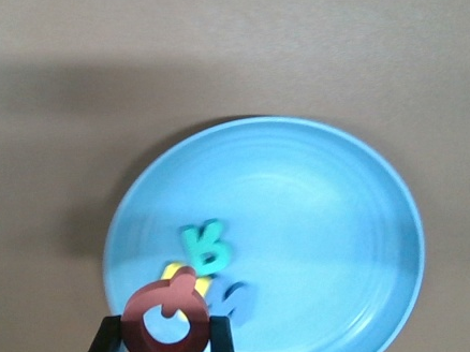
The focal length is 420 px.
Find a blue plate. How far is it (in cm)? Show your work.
Location: (318, 216)
Opposite edges: (134, 182), (415, 300)
Span in the image = √((415 - 134)² + (300 - 182)²) = 305 px
Real span ≈ 19.0 cm
Depth = focal length × real span / span in the image = 420 × 19.0 / 305 = 26.2 cm
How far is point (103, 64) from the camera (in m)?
0.247
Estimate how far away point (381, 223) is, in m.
0.261
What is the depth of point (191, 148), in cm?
24.2
